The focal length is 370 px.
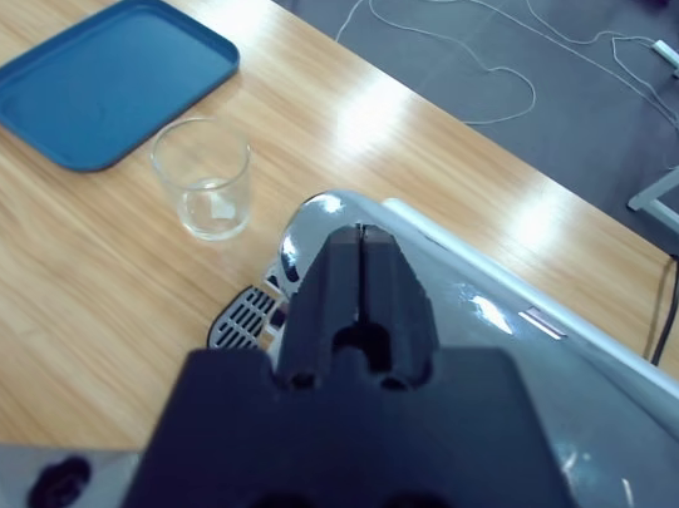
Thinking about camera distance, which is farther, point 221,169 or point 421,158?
point 421,158

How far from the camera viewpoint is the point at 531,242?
1.338 feet

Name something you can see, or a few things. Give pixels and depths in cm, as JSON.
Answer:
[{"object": "floor", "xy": [463, 30], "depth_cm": 184.2}]

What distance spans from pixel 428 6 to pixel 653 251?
1.914 m

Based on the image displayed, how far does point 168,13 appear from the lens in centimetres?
46.1

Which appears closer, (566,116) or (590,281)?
(590,281)

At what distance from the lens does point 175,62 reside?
17.07 inches

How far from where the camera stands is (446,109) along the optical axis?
5.138 feet

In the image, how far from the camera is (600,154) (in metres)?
1.611

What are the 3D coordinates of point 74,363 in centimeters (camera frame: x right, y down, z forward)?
(-20.0, 8.3, 28.3)

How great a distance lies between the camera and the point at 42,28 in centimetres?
42.5

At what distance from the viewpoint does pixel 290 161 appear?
40.2 centimetres

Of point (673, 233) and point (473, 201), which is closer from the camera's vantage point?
point (473, 201)

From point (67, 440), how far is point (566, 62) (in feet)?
7.864

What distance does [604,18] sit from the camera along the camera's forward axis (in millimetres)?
2185

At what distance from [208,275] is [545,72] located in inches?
81.50

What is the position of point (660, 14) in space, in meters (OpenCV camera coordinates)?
(2.131, -1.594, 2.372)

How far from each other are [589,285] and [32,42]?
0.666 metres
